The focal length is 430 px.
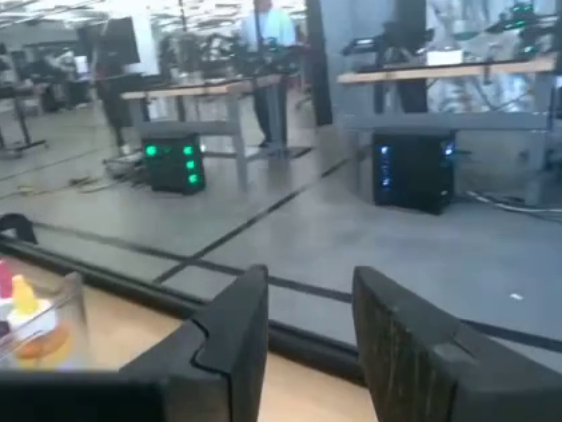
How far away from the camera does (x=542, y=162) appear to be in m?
2.876

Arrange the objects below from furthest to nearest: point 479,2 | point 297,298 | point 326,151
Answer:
point 326,151
point 479,2
point 297,298

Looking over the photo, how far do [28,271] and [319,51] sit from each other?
4297 mm

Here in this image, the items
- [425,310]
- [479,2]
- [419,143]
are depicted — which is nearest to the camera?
[425,310]

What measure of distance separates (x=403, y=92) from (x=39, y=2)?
143.73 inches

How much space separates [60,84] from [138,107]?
91.7 centimetres

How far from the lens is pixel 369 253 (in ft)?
7.455

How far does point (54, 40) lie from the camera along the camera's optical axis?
4.300 metres

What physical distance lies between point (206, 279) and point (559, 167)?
2.436 m

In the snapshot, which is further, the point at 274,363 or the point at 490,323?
the point at 490,323

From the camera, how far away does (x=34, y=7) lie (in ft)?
13.675

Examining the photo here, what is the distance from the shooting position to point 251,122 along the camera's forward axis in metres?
4.143

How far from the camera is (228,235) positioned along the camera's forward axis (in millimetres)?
2634

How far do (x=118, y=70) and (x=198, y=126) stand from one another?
1.493 meters

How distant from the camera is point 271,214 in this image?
2939mm

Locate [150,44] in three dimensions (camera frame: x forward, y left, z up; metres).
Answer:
(4.216, 1.282, 1.625)

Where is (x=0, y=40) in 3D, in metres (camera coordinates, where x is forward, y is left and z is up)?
(4.171, 2.761, 1.676)

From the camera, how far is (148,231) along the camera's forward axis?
2.795 meters

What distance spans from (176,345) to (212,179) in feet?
12.355

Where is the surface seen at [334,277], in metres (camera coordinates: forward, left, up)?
(2.064, -0.252, -0.314)

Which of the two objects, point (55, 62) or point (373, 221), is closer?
point (373, 221)

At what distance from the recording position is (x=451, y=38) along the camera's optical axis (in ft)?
10.910

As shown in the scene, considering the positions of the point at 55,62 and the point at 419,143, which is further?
the point at 55,62
